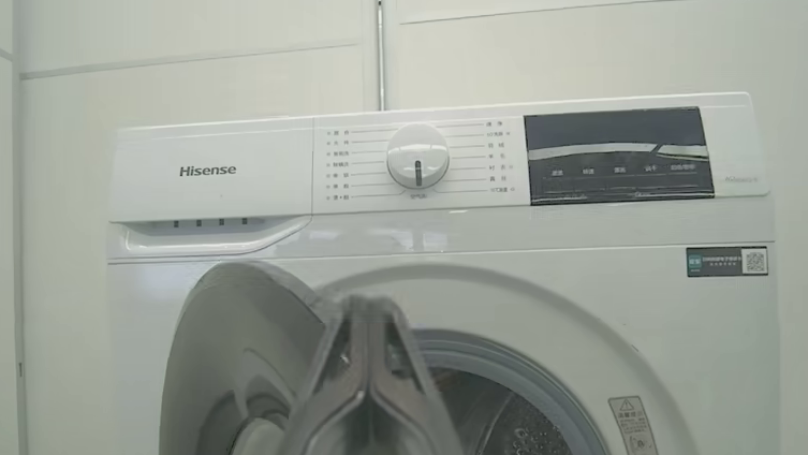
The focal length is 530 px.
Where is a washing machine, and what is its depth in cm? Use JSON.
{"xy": [555, 224], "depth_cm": 43.2}
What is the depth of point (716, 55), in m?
0.969
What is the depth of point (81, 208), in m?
1.172
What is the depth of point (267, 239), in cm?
46.2
